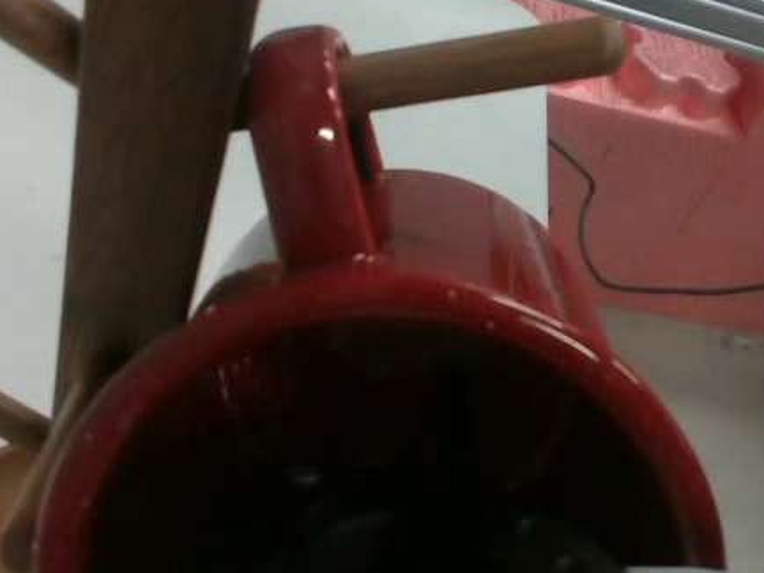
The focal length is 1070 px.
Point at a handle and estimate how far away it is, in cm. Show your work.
Pixel: (310, 140)
Endpoints: (288, 31), (328, 263)
Apparent size = √((328 − 288)² + (263 − 31)²) = 235 px
True size ≈ 3.7 cm
Distance from the camera = focal length × true size / apparent size = 1070 × 3.7 / 235 = 16.8 cm
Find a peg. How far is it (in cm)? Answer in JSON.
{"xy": [488, 64], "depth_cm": 15.7}
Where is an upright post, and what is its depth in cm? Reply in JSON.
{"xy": [161, 68], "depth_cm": 14.8}
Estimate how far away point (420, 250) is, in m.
0.161
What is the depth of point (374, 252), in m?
0.156
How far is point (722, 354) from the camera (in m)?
1.360
